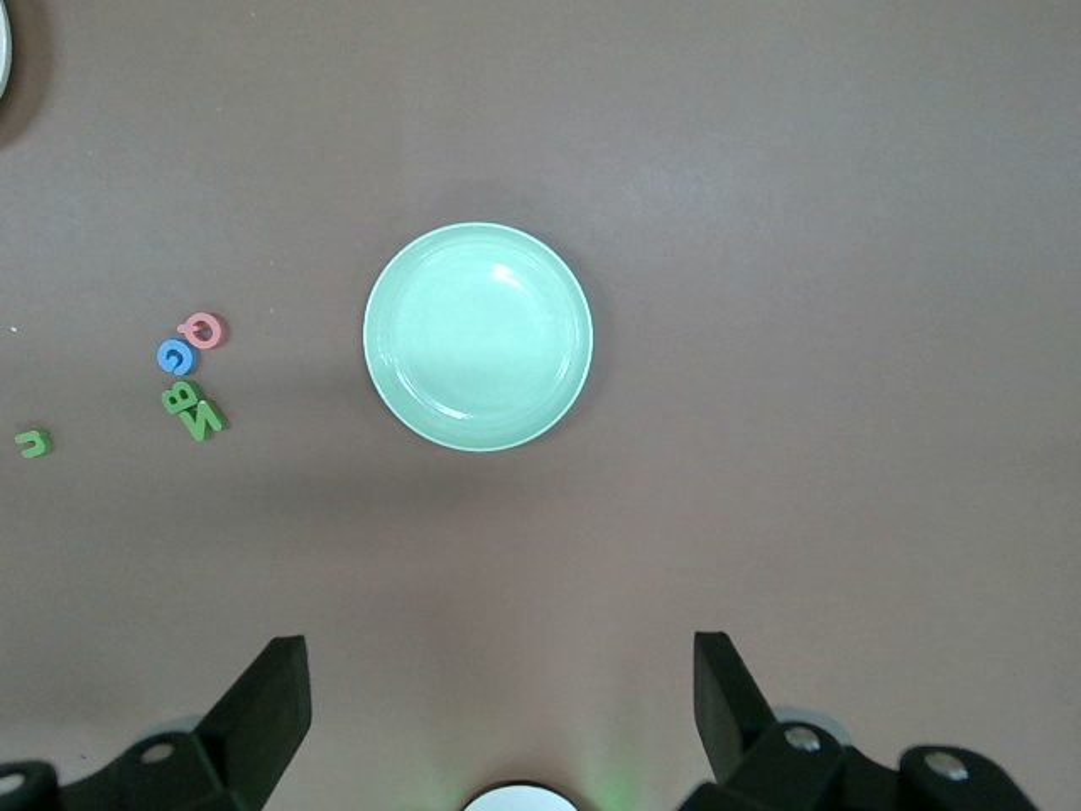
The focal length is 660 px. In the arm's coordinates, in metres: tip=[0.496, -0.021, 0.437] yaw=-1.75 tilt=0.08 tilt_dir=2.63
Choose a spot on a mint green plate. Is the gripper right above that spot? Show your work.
Mint green plate: pixel (478, 328)
Where the gripper would land: (539, 382)
Offset right in the image ≈ -0.054 m
Offset up in the image ≈ 0.049 m
Image right, in the arm's axes = (cos(yaw), sin(yaw)) = (cos(-1.75), sin(-1.75)) = (-0.178, -0.984)
Image up, in the arm's axes = (-sin(yaw), cos(yaw)) = (0.984, -0.178)
Move = offset right × image right + offset up × image up = -0.054 × (-0.178, -0.984) + 0.049 × (0.984, -0.178) = (0.058, 0.044) m
Target = tip + move = (0.496, -0.021) + (0.058, 0.044) = (0.554, 0.023) m
Distance to move = √(0.058² + 0.044²) = 0.073 m
Lined up (within 0.02 m)? 0.073 ≥ 0.02, so no
